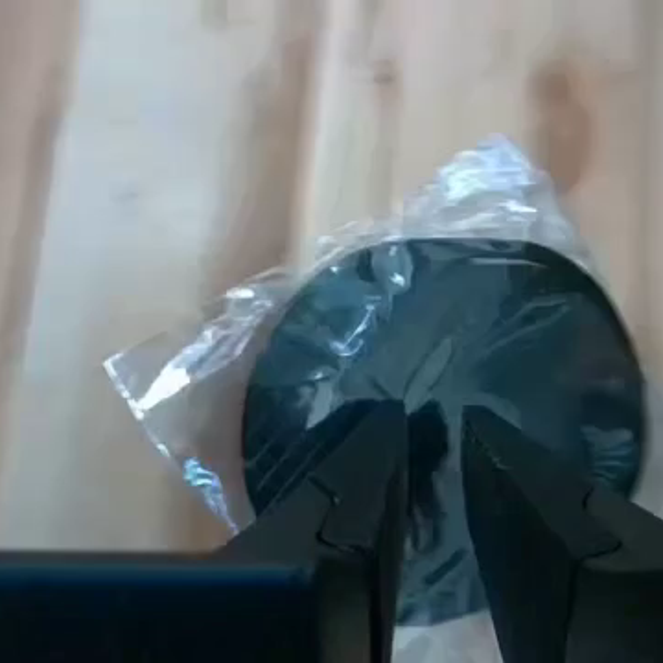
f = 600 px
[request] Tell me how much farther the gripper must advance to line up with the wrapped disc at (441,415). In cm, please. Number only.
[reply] 0.9
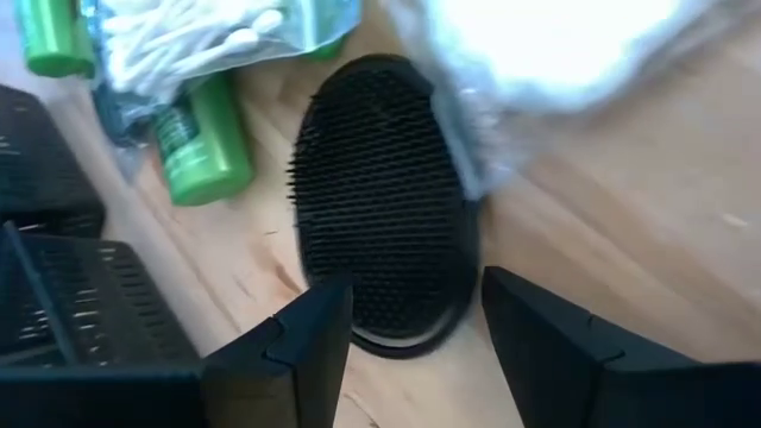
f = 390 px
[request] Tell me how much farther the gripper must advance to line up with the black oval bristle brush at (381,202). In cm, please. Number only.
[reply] 1.8
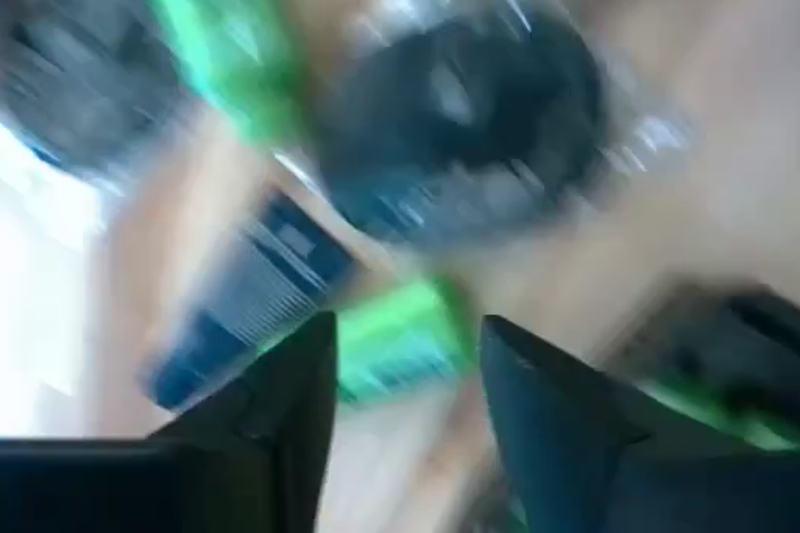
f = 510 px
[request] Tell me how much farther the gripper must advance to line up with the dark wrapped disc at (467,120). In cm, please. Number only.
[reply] 7.4
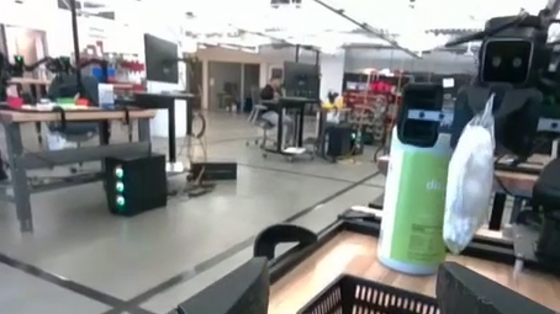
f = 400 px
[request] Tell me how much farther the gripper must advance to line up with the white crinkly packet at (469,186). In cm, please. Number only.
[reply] 17.7
